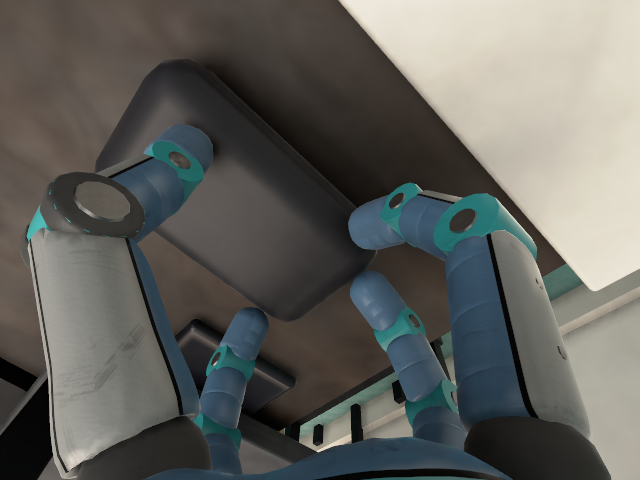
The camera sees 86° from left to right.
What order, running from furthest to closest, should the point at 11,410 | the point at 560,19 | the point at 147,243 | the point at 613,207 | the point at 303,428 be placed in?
the point at 303,428 → the point at 11,410 → the point at 147,243 → the point at 613,207 → the point at 560,19

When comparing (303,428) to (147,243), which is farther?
(303,428)

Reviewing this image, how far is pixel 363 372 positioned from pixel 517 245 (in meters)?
0.166

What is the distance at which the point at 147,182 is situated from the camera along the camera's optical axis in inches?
2.75

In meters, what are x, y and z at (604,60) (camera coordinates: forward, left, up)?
(0.109, -0.091, 0.057)

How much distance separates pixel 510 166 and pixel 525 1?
52 mm

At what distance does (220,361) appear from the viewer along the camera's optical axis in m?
0.128

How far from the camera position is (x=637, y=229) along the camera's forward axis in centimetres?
14.1

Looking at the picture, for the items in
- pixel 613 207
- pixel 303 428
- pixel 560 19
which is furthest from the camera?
pixel 303 428

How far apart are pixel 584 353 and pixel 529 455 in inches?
49.68

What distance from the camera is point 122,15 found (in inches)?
4.45

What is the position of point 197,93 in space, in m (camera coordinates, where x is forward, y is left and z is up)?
(0.102, 0.036, 0.044)

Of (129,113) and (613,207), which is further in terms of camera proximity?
(613,207)

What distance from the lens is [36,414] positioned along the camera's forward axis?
0.495 feet

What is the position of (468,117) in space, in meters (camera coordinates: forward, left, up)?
(0.120, -0.052, 0.043)

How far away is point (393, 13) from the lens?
0.105 meters

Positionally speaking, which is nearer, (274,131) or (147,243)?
(274,131)

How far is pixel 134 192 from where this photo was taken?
6.5 cm

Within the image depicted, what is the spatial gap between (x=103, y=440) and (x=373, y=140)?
11.9cm

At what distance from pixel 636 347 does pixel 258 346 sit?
119.9 cm

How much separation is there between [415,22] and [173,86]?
76mm

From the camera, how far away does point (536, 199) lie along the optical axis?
0.136m

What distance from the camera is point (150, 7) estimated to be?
0.111 meters
